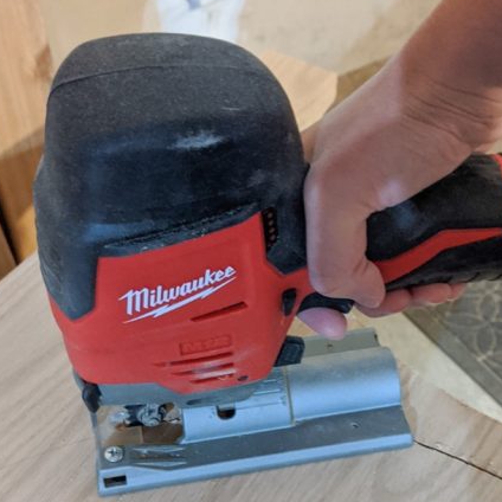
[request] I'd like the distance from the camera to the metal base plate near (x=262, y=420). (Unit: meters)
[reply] 0.413 meters.
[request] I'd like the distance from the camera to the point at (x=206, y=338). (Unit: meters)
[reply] 0.369 meters.
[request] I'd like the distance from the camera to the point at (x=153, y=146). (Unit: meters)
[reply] 0.313 meters.
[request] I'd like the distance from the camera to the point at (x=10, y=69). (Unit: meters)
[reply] 0.542 meters.
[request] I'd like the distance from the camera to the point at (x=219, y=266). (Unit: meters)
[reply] 0.349 meters.
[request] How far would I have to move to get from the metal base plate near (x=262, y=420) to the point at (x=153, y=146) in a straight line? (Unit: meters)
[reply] 0.132 meters.
